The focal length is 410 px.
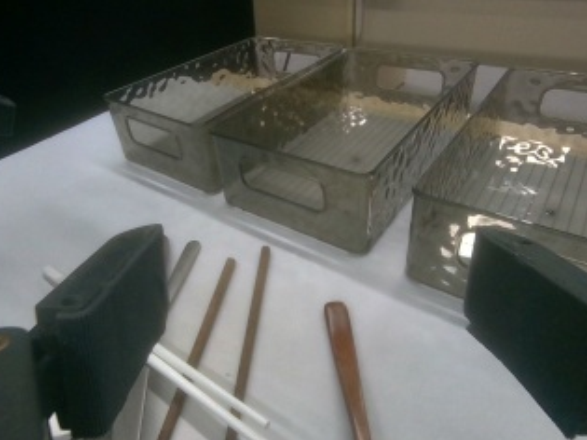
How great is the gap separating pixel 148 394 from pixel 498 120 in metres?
0.413

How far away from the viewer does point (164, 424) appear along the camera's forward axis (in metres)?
0.224

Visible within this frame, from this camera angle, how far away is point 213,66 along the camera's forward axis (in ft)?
1.775

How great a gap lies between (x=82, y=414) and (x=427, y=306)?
251mm

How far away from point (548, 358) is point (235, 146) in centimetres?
28.8

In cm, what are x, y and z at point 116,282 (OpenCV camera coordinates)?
(-3.1, 1.1, 7.0)

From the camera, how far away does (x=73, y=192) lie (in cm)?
42.5

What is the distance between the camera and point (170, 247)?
34.9 centimetres

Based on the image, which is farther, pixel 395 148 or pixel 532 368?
pixel 395 148

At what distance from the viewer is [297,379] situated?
0.244 m

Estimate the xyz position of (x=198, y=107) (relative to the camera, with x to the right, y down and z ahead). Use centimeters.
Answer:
(-12.9, -15.3, 54.3)

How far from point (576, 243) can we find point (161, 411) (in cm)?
24.7

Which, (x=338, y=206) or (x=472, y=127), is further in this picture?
(x=472, y=127)

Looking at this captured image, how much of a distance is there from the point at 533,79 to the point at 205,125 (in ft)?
1.085

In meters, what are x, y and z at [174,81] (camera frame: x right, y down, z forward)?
(-0.148, -0.172, 0.495)

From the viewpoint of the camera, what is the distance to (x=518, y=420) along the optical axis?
218mm

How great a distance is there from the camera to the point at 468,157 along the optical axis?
1.187ft

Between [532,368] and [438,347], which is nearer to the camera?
[532,368]

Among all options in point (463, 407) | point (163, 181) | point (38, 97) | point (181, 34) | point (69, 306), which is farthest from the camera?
point (181, 34)

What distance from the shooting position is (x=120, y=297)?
0.071 m

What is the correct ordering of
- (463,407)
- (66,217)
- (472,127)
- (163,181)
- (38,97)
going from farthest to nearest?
(38,97)
(163,181)
(66,217)
(472,127)
(463,407)

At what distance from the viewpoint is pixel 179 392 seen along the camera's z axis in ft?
0.788

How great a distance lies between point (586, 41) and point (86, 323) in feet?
2.163
